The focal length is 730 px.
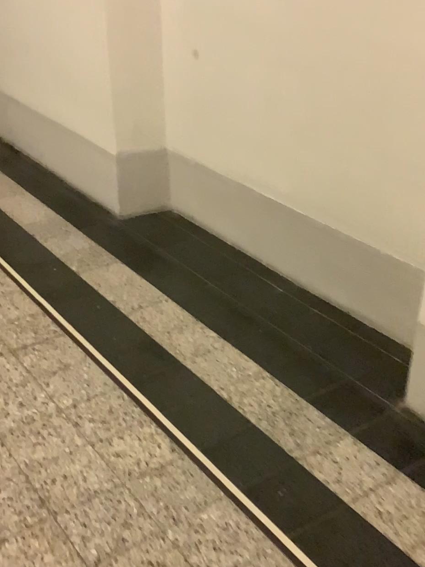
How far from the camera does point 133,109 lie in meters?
3.35

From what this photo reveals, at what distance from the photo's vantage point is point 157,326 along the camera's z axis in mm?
2671

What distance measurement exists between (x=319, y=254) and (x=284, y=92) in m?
0.60

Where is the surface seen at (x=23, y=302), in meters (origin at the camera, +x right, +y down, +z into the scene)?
(-0.73, 0.08, 2.85)

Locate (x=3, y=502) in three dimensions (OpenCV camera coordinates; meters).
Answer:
(-0.55, 0.57, 1.89)

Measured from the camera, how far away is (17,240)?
3361 mm

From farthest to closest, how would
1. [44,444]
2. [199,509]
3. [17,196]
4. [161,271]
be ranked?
[17,196]
[161,271]
[44,444]
[199,509]

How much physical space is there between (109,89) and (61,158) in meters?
0.87

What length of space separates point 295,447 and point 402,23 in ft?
4.17

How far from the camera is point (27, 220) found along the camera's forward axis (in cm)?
357

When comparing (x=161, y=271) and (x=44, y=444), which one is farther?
(x=161, y=271)

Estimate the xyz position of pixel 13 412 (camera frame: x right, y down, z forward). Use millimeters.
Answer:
(-611, 397, 2231)

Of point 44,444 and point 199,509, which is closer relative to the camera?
point 199,509

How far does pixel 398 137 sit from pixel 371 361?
73 centimetres

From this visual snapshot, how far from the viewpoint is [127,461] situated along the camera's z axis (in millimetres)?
2033

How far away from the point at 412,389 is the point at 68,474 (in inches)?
40.9

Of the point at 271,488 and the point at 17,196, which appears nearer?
the point at 271,488

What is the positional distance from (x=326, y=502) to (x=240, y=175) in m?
1.63

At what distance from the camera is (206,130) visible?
326 centimetres

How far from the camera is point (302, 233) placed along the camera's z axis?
2.86 metres

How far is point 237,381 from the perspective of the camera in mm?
2354

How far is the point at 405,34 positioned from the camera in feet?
7.21

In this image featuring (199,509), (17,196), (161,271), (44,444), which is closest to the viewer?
(199,509)
